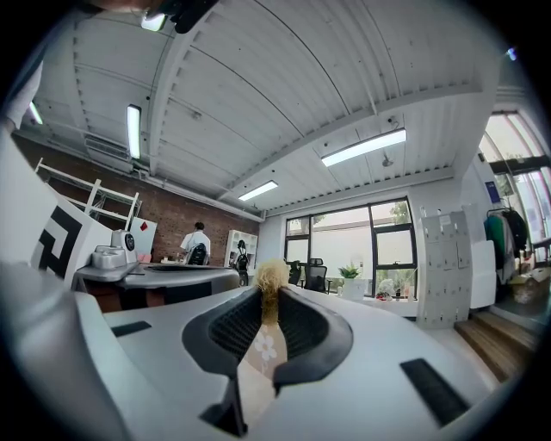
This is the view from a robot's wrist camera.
From where this photo was taken, how far away is the spot at column 355, row 237? Tell me briefly.
Roughly 2.89 metres.
Would you say the spot at column 240, row 133 lies more than 3 metres from where the camera is?
no
the spot at column 275, row 216 vs the spot at column 290, row 132, which is further away
Tell me briefly.
The more distant is the spot at column 275, row 216.
I want to know how far the spot at column 387, row 278 is from the camera. Tell me briefly.
2.11 metres, roughly.
Straight-line distance, the spot at column 369, row 239 to the spot at column 327, row 220? Tell me briefly.
Around 1.23 metres, point to point.
Which would the camera see as farther away: the spot at column 327, row 220 or the spot at column 369, row 239? Tell me briefly.
My answer is the spot at column 327, row 220.
